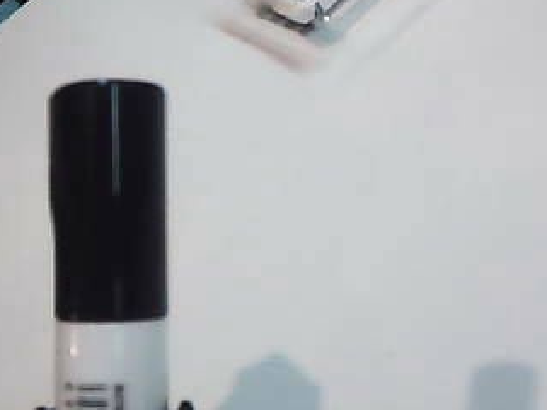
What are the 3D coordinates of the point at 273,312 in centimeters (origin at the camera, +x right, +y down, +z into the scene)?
(0.0, 4.0, 29.4)

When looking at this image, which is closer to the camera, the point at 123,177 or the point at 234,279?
the point at 123,177

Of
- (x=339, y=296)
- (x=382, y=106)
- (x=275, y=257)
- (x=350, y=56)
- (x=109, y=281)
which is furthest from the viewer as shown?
(x=350, y=56)

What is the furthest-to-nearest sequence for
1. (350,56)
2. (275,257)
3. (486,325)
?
1. (350,56)
2. (275,257)
3. (486,325)

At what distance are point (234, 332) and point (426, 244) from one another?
0.255 ft

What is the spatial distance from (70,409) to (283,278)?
207 millimetres

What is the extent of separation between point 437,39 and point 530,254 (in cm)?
13.1

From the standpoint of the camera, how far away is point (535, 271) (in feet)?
0.828

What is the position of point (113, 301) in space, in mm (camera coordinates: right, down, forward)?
(-20, 12, 98)

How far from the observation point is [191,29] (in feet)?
1.588

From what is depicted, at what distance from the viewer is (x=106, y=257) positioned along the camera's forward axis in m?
0.098

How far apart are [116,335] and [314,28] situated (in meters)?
0.335

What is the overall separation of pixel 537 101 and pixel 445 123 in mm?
34

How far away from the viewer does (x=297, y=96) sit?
0.377m

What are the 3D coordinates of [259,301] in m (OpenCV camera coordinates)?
(-0.005, 0.037, 0.300)

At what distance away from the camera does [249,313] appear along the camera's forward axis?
0.299m

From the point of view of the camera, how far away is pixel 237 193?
351mm

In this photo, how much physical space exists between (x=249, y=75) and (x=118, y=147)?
32.0cm

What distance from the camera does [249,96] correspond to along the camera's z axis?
39.9 cm

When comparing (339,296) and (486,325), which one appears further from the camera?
(339,296)

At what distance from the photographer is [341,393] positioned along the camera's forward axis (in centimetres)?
25.7

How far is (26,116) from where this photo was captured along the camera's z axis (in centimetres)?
51.4

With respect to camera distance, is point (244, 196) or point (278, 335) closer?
point (278, 335)
